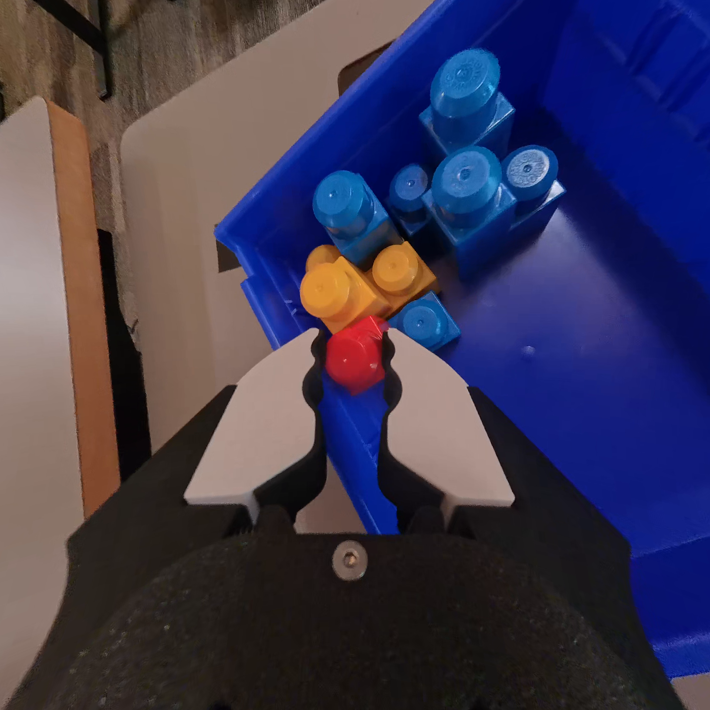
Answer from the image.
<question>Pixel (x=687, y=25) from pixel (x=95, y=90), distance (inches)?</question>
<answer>about 91.7 inches</answer>
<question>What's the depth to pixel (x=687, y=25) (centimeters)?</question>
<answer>about 11.1 centimeters</answer>
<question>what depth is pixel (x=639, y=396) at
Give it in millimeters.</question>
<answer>about 176 millimeters</answer>
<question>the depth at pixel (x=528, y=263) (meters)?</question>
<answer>about 0.196 meters</answer>
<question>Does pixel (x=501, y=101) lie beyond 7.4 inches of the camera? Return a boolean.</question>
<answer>false</answer>
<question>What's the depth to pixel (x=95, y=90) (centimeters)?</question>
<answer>about 149.9 centimeters</answer>
